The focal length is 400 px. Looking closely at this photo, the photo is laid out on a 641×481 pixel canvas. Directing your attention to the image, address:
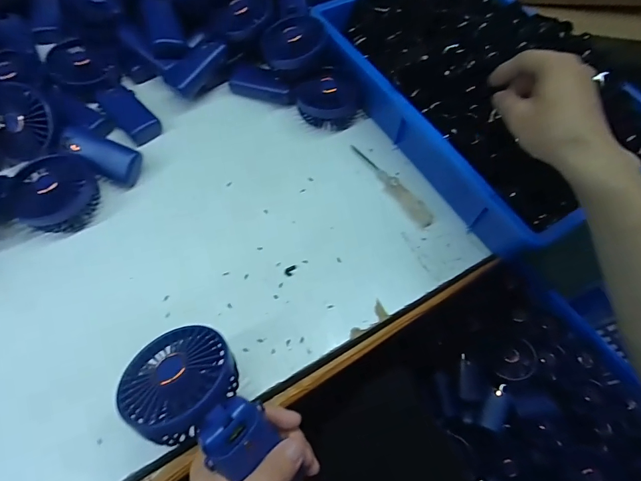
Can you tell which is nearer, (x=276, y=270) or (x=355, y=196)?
(x=276, y=270)

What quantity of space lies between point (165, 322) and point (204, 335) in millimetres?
114

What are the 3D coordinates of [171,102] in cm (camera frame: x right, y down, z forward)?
(-21.0, -19.3, 55.7)

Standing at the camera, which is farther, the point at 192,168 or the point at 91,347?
the point at 192,168

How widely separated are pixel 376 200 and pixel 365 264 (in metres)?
0.087

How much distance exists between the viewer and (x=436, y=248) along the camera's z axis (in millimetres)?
474

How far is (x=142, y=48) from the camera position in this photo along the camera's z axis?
542mm

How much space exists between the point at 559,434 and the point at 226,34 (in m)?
0.857

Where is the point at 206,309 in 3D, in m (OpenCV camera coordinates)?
(-0.121, 0.073, 0.420)

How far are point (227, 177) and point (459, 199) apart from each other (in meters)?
0.285

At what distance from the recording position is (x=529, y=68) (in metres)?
0.357

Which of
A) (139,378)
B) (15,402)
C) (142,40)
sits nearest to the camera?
(139,378)

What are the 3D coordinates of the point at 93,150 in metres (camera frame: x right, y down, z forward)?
(-0.262, -0.103, 0.458)

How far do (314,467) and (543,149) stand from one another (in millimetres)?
318

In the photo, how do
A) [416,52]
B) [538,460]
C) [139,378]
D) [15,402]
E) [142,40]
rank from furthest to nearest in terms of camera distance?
[538,460], [142,40], [416,52], [15,402], [139,378]

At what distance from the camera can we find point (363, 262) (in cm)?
45.6

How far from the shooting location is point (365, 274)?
44.9 cm

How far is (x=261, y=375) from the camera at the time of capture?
392 millimetres

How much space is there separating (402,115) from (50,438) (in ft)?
1.620

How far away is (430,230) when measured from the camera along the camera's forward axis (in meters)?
0.487

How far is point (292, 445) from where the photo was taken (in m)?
0.289

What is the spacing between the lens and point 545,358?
0.792 metres

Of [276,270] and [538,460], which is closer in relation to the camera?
[276,270]
